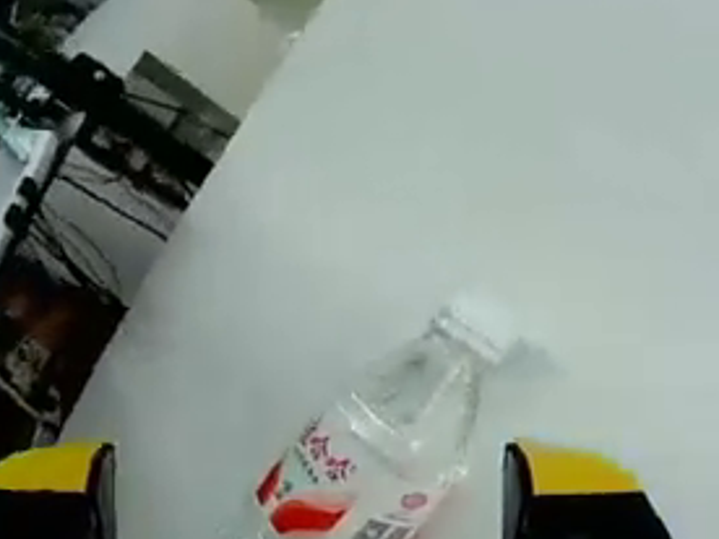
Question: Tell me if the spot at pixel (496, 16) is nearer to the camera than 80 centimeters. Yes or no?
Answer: yes

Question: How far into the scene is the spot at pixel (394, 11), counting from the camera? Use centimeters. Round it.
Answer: 41

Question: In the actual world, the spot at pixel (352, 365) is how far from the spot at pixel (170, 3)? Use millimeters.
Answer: 1792

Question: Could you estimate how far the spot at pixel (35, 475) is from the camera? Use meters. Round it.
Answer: 0.08

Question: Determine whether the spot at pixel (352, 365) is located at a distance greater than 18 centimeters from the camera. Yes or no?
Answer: yes

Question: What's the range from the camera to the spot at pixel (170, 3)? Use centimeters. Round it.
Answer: 165

